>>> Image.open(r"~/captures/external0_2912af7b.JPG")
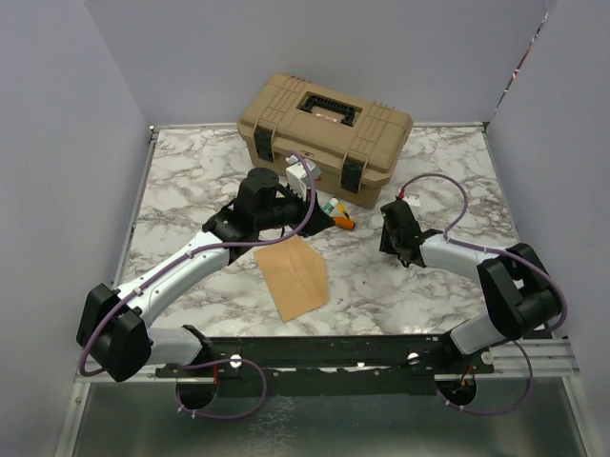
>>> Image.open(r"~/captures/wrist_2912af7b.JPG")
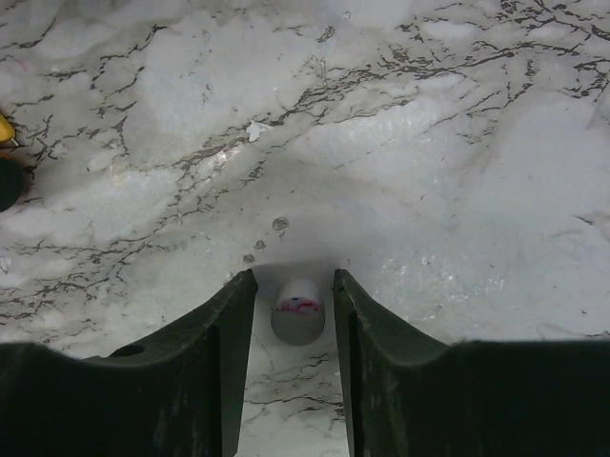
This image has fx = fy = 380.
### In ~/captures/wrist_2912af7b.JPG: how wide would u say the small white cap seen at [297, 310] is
0.7 in.

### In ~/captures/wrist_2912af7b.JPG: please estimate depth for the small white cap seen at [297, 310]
5.3 in.

